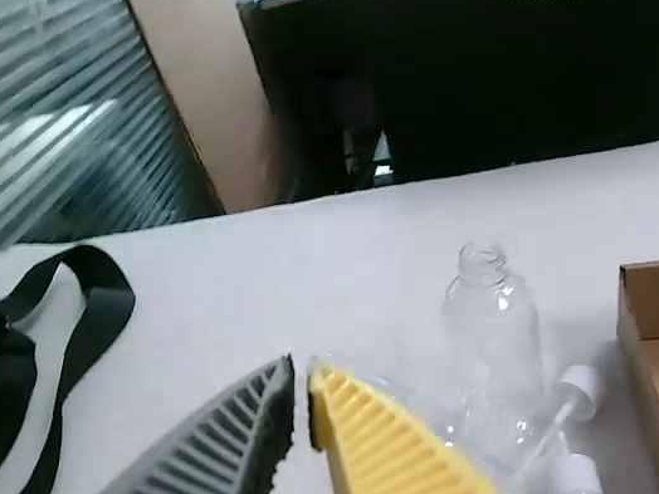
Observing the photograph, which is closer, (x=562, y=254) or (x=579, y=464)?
(x=579, y=464)

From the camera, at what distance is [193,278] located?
438mm

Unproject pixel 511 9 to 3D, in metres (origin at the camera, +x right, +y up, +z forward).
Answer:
(0.168, 0.219, 0.529)

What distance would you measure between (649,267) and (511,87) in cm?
34.9

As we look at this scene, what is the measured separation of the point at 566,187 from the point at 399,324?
6.77 inches

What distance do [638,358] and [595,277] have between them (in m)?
0.084

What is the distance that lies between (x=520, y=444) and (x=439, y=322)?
8.8cm

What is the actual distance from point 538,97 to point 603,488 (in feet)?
1.455

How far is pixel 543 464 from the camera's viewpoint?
0.833 ft

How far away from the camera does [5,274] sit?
1.782 feet

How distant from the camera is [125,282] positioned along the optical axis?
0.459 metres

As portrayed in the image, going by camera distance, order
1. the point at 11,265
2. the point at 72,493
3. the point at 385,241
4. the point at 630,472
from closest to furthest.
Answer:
the point at 630,472, the point at 72,493, the point at 385,241, the point at 11,265

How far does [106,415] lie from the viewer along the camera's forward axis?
1.143ft

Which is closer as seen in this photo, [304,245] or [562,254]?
[562,254]

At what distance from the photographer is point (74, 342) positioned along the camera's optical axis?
0.401 metres

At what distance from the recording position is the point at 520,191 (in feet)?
1.385

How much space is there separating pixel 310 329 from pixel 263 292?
0.060m

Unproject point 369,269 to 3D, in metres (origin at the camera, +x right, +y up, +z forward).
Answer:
(0.027, -0.015, 0.387)

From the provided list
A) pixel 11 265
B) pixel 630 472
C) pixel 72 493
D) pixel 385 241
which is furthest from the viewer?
pixel 11 265

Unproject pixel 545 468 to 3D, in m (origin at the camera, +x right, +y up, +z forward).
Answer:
(0.096, -0.099, 0.253)

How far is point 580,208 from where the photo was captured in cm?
38.8

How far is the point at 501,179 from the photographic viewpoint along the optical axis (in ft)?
1.445

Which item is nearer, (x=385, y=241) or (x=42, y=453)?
(x=42, y=453)
